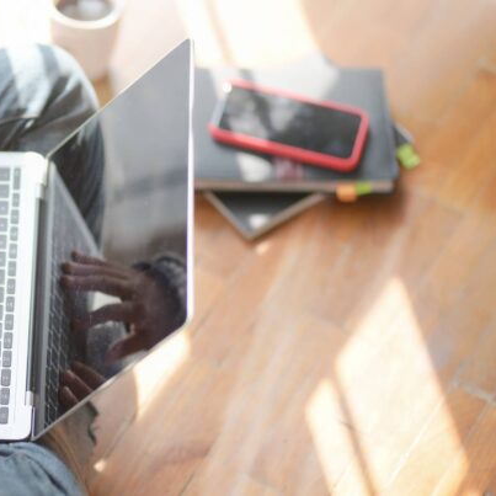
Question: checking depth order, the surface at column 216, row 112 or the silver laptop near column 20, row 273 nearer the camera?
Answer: The silver laptop near column 20, row 273

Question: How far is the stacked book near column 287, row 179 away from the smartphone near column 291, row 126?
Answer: 0.2 ft

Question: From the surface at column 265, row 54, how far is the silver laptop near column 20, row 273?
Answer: 1.7 ft

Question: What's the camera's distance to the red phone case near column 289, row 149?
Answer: 4.9 ft

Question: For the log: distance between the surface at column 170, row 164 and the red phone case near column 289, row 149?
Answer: 1.2 ft

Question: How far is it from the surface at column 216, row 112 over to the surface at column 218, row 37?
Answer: 0.4 ft

